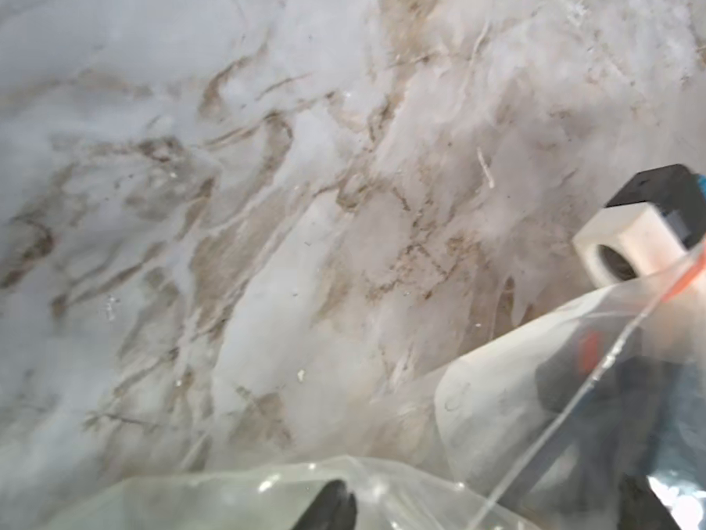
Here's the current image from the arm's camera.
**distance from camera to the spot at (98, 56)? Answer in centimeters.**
Around 17.5cm.

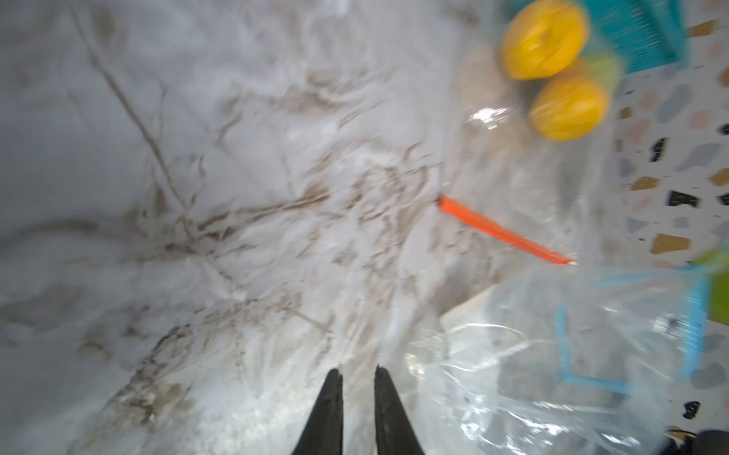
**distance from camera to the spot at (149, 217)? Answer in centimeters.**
Around 12.3cm.

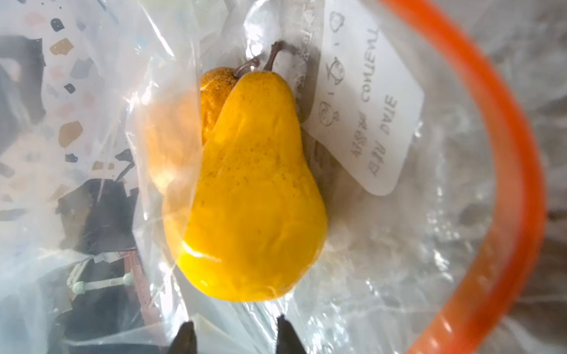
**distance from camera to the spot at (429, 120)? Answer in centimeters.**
Around 10.0cm.

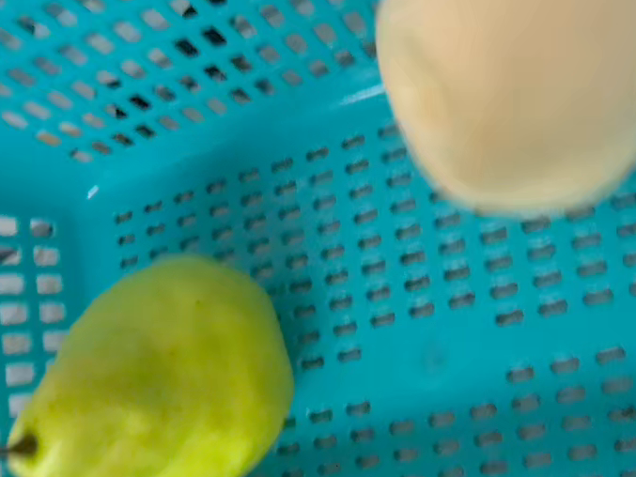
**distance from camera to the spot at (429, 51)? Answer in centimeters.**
Around 15.5cm.

